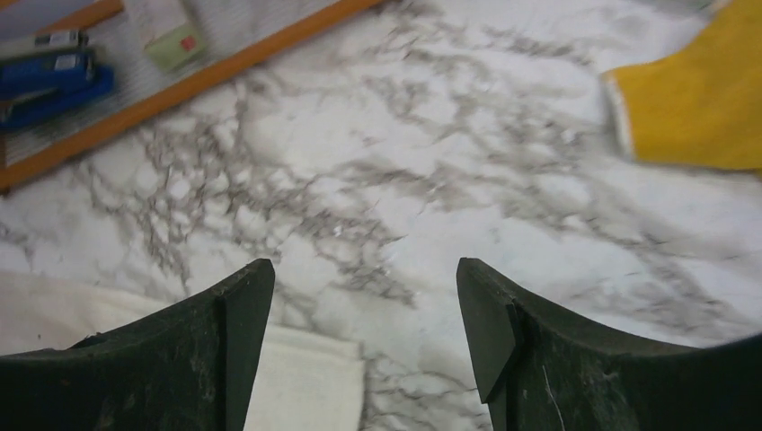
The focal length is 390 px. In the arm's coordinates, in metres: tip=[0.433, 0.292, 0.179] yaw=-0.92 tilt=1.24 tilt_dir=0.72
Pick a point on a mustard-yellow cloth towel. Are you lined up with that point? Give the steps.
Mustard-yellow cloth towel: pixel (686, 98)
Spot straight below the gripper: (416, 312)
Gap right in the image ≈ 0.203 m
Gap up in the image ≈ 0.137 m
Image right, in the arm's axes = (cos(yaw), sin(yaw)) = (cos(-0.92), sin(-0.92)) = (0.606, -0.796)
Image up, in the arm's axes = (-sin(yaw), cos(yaw)) = (0.796, 0.606)
Move = gap right × image right + gap up × image up = 0.203 × (0.606, -0.796) + 0.137 × (0.796, 0.606) = (0.232, -0.079) m
New position = tip + move = (0.433, 0.292) + (0.232, -0.079) = (0.665, 0.213) m
Length of the move = √(0.232² + (-0.079)²) = 0.245 m
Lined up (within 0.02 m)? 0.245 ≥ 0.02, so no
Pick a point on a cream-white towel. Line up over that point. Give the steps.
Cream-white towel: pixel (57, 312)
Spot straight below the gripper: (416, 312)
Gap right in the image ≈ -0.342 m
Gap up in the image ≈ 0.011 m
Image right, in the arm's axes = (cos(yaw), sin(yaw)) = (cos(-0.92), sin(-0.92)) = (0.606, -0.796)
Image up, in the arm's axes = (-sin(yaw), cos(yaw)) = (0.796, 0.606)
Move = gap right × image right + gap up × image up = -0.342 × (0.606, -0.796) + 0.011 × (0.796, 0.606) = (-0.198, 0.279) m
New position = tip + move = (0.433, 0.292) + (-0.198, 0.279) = (0.235, 0.571) m
Length of the move = √((-0.198)² + 0.279²) = 0.342 m
Lined up to begin with (within 0.02 m)? 0.342 ≥ 0.02, so no
